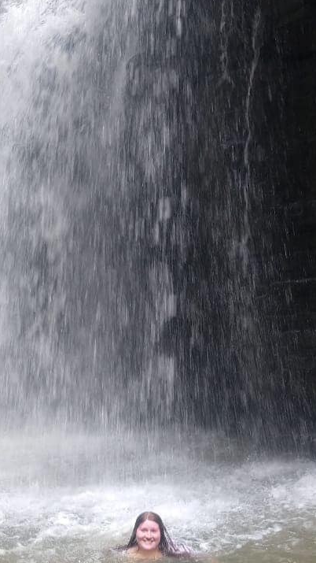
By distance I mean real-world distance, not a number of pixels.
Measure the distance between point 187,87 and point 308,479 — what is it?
7.29 meters

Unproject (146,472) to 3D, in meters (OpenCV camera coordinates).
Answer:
(-0.16, 2.77, 9.16)

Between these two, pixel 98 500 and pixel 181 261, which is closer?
pixel 98 500

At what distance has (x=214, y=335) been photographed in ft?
41.6

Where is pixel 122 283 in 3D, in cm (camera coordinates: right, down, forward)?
(-77, 5, 1392)

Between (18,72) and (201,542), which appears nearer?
(201,542)

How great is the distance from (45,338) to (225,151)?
599 cm

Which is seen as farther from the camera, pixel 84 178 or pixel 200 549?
pixel 84 178

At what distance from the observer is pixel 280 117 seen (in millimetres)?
10957

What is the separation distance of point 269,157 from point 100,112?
4.11m

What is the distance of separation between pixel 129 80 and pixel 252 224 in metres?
3.94

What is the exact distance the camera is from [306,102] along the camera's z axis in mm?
10686

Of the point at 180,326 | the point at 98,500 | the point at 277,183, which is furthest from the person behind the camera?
the point at 180,326

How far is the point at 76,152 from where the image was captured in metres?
14.0

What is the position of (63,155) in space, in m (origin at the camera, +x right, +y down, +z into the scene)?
(-2.00, -2.61, 14.07)

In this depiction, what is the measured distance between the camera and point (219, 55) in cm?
1168

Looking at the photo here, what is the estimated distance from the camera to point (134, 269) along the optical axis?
13750 millimetres

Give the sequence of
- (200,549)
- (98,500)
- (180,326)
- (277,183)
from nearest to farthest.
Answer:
(200,549), (98,500), (277,183), (180,326)

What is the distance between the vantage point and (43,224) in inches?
565

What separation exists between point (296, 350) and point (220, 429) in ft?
8.20

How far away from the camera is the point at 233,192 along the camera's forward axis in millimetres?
11737

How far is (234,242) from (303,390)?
290 cm

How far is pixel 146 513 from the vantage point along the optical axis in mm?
5407
